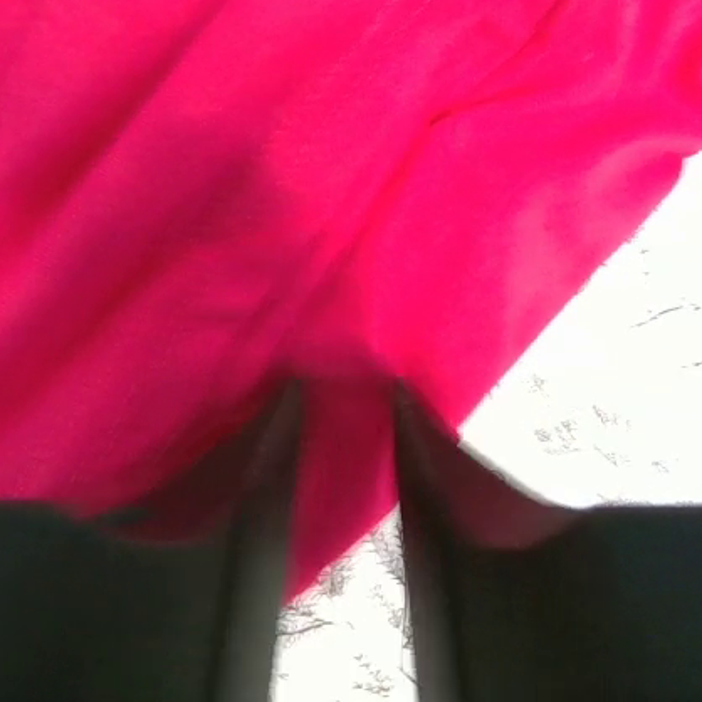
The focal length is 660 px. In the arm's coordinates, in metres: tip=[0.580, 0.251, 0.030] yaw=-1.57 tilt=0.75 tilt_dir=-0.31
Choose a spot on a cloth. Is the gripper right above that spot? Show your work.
Cloth: pixel (160, 155)
Spot straight below the gripper: (340, 387)
Error right in the image ≈ -0.038 m
Error up in the image ≈ 0.051 m
Image right, in the arm's axes = (cos(yaw), sin(yaw)) = (cos(-1.57), sin(-1.57)) = (0.001, -1.000)
Image up, in the arm's axes = (-sin(yaw), cos(yaw)) = (1.000, 0.001)
Move = error right × image right + error up × image up = -0.038 × (0.001, -1.000) + 0.051 × (1.000, 0.001) = (0.051, 0.038) m
Target = tip + move = (0.580, 0.251) + (0.051, 0.038) = (0.631, 0.289) m
Distance to move = √(0.051² + 0.038²) = 0.064 m
Lined up (within 0.02 m)? 0.064 ≥ 0.02, so no
